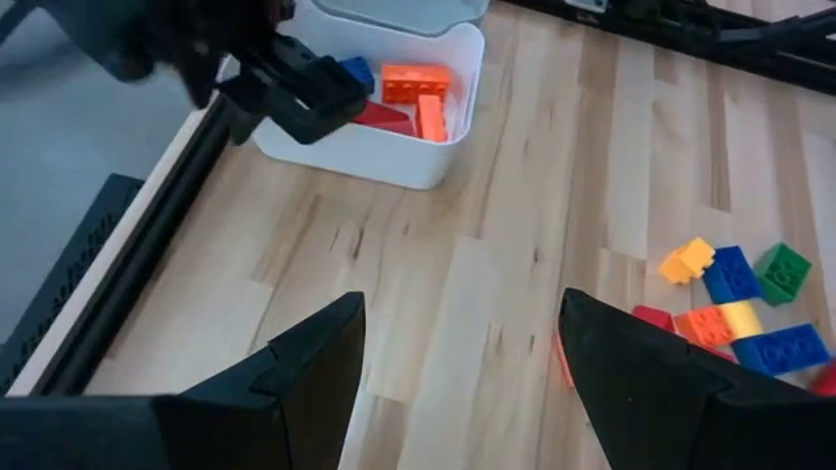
> Would you disagree or agree that, from the camera's view, the blue brick at (776, 353) is not on the gripper's right?
disagree
> If x runs from the photo's left edge rightward, is the blue brick at (776, 353)'s x minus the orange two-stud brick at (431, 124)'s x negative?
no
> When a scanner sweeps this picture from top to bottom, does it reach the blue brick at (776, 353) earlier than the orange two-stud brick at (431, 124)?
no
